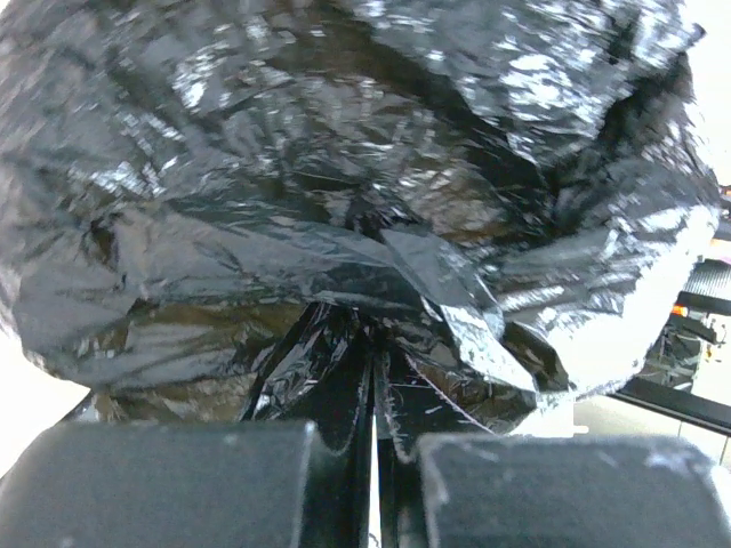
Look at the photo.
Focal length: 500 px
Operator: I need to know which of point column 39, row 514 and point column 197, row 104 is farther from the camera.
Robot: Point column 197, row 104
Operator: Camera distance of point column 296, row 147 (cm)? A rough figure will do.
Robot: 13 cm
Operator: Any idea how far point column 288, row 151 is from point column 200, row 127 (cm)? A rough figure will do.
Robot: 2 cm
